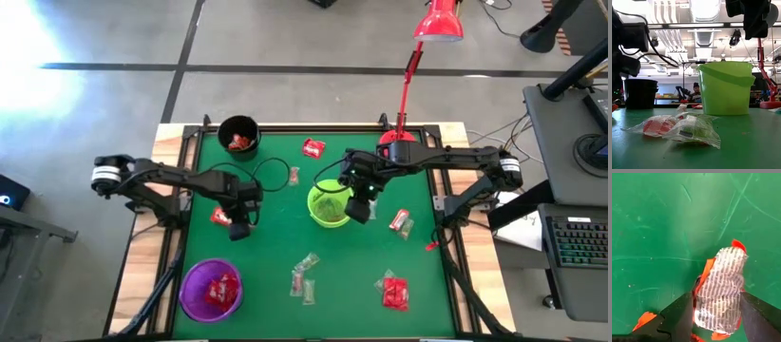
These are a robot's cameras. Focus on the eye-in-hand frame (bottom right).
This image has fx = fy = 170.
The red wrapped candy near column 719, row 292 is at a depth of 0.103 m.
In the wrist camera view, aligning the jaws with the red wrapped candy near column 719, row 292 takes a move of 0.001 m right and 0.008 m up.
